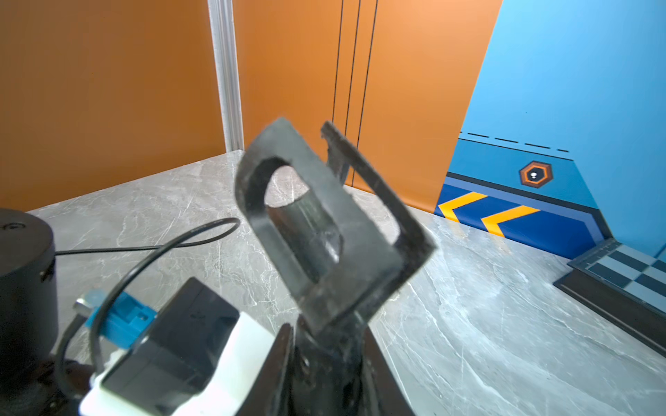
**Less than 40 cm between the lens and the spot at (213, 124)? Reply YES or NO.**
NO.

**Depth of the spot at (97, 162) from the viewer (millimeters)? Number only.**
483

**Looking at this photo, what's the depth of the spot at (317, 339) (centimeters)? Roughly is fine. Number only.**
6

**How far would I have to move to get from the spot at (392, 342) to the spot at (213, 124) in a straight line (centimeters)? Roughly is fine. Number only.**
69

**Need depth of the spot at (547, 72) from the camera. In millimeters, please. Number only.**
356

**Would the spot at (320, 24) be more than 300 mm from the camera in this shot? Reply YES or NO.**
YES.

